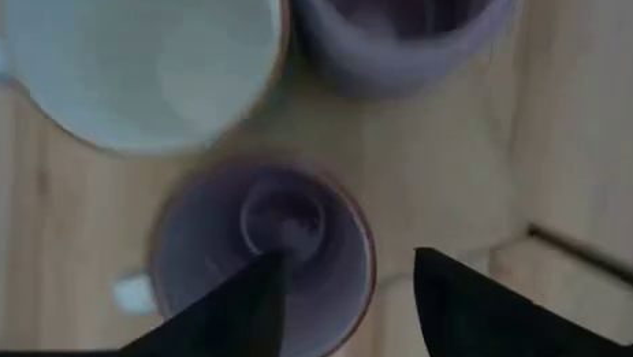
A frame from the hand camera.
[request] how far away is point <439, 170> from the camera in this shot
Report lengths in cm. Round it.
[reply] 25 centimeters.
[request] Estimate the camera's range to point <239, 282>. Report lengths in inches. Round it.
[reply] 3 inches.
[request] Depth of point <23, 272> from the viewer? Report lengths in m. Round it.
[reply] 0.30 meters.
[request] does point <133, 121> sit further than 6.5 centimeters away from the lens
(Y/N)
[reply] Y.
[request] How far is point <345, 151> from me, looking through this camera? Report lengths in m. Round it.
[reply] 0.25 meters.
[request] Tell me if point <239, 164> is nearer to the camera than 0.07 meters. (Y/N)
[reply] N.
